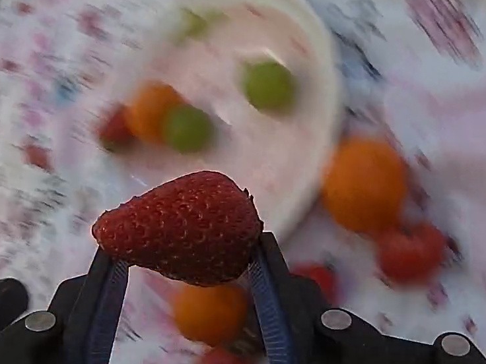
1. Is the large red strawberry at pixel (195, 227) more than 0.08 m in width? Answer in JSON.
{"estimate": false}
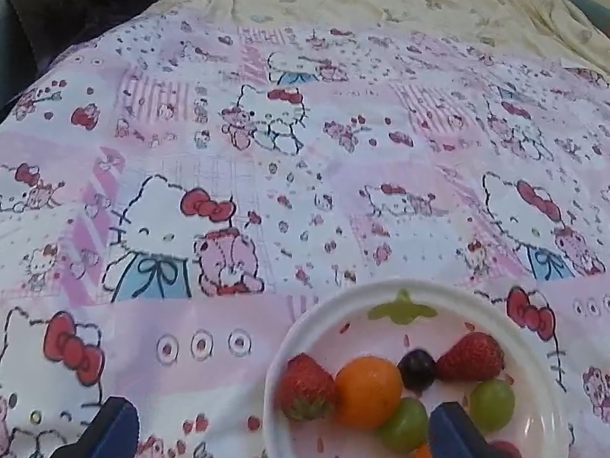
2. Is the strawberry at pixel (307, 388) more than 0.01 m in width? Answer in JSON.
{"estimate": true}
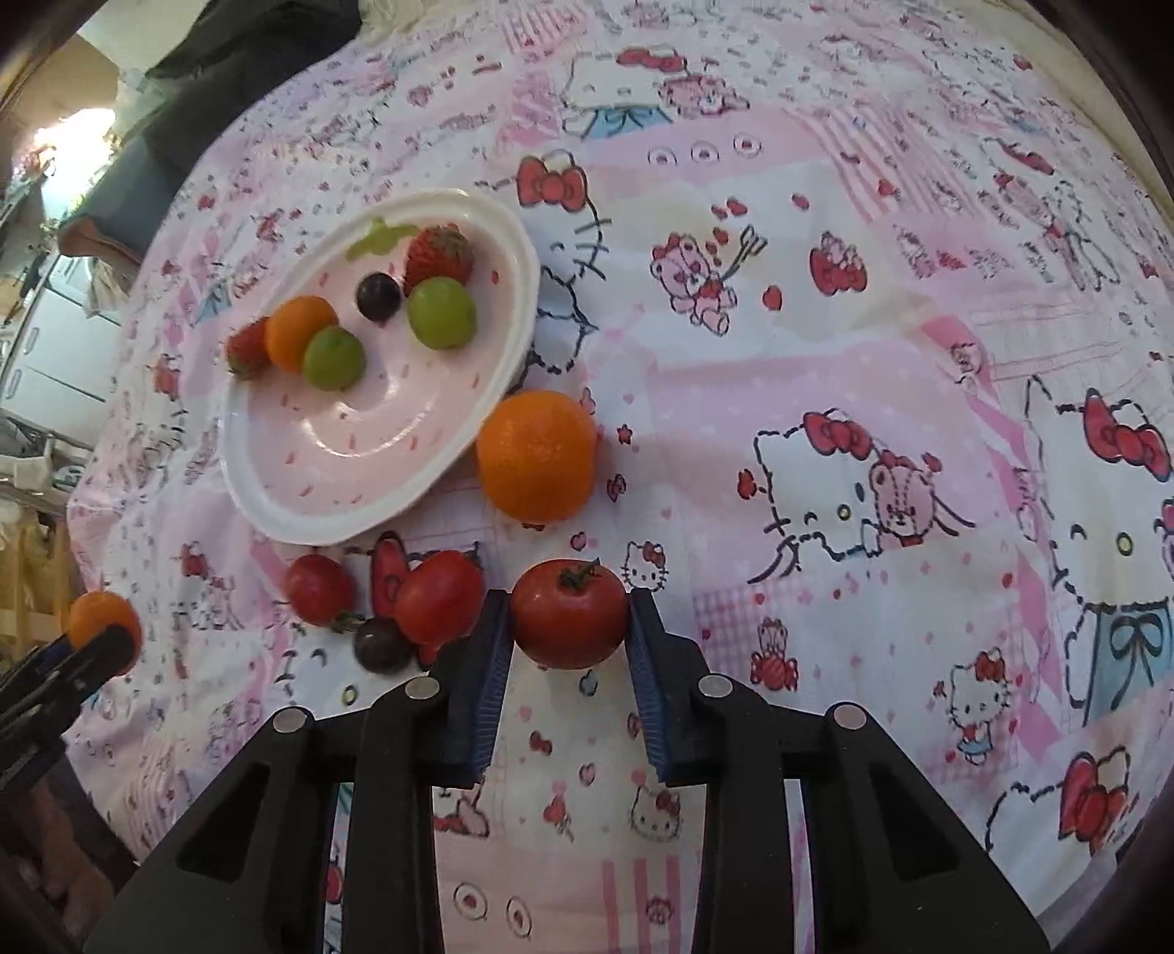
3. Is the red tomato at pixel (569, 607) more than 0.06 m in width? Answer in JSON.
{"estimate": false}
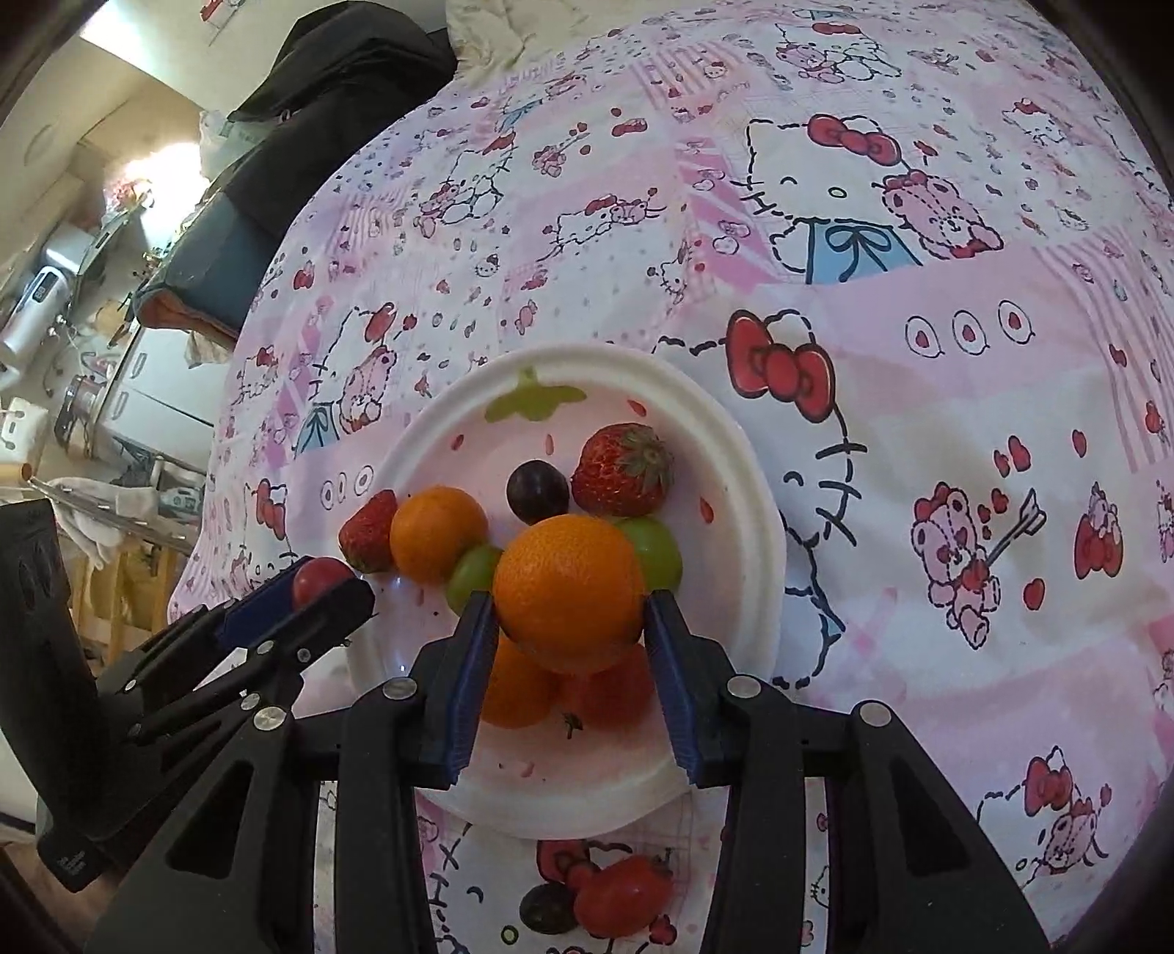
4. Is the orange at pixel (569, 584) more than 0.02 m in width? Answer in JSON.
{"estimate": true}
